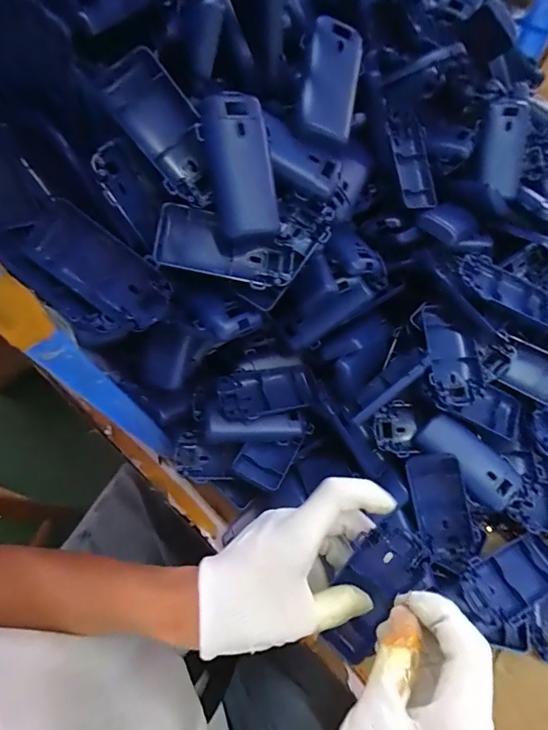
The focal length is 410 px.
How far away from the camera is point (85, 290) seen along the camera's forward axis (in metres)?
0.282

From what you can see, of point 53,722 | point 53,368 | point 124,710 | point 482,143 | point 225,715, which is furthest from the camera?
point 225,715

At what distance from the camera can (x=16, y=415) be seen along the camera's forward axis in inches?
61.62

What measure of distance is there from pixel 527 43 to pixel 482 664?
2.121 ft

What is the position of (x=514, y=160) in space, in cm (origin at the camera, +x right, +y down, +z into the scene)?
(24.1, -20.5, 38.9)

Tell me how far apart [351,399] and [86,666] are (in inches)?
11.41

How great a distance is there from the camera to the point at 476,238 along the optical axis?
15.71 inches

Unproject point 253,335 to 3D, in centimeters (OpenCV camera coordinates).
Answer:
(-2.0, -3.0, 41.8)

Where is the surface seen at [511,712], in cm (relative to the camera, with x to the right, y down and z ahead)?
(19.5, 28.5, 33.2)

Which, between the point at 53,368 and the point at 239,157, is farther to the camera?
the point at 239,157

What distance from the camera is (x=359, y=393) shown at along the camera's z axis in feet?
1.288

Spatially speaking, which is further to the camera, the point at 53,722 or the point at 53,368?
the point at 53,722

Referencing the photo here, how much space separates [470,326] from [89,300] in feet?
1.080

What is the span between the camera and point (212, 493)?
0.429m

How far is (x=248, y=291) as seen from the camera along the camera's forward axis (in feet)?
0.986

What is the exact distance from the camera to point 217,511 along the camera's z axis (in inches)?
16.66

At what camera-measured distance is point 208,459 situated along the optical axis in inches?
15.34

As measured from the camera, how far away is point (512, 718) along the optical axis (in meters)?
0.330

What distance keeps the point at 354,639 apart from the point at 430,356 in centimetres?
22.6

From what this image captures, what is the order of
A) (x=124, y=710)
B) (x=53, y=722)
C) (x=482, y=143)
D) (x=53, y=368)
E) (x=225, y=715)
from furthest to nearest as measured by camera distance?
(x=225, y=715)
(x=482, y=143)
(x=124, y=710)
(x=53, y=722)
(x=53, y=368)

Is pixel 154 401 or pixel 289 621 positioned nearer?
pixel 289 621

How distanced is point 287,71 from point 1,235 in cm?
23.6

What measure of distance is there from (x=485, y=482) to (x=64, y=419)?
1621 mm
